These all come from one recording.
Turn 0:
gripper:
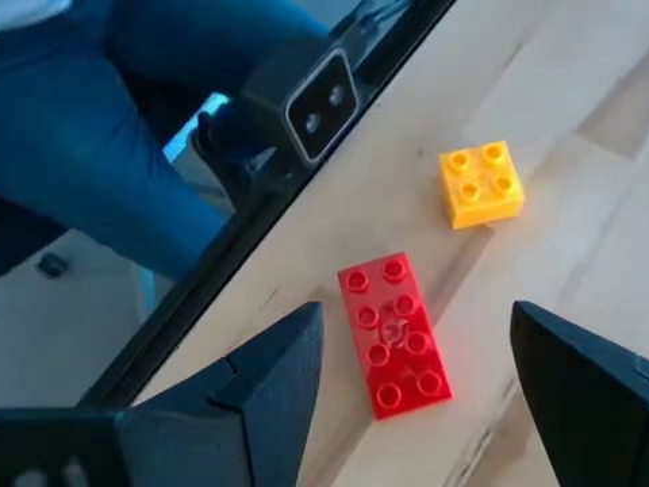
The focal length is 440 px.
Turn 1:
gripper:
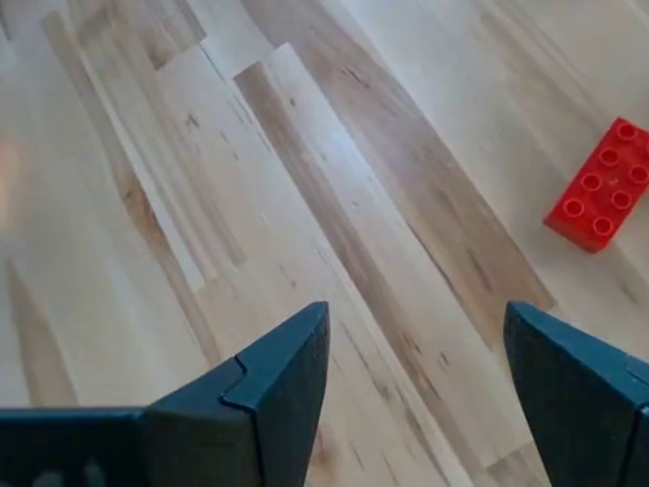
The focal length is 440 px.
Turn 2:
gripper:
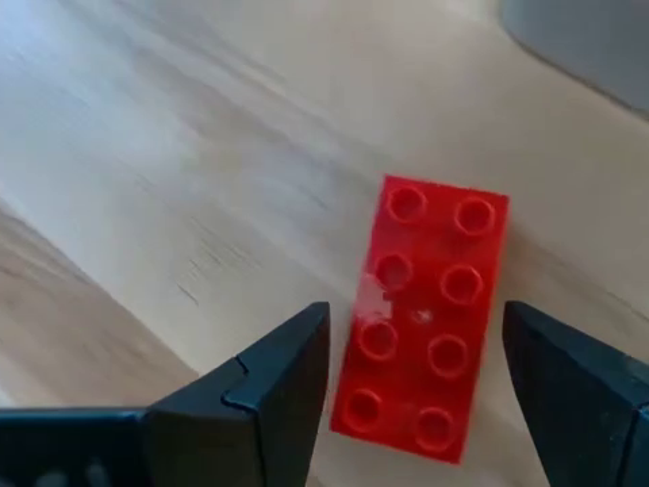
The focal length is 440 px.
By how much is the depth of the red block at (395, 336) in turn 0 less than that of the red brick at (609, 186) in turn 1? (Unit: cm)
4 centimeters
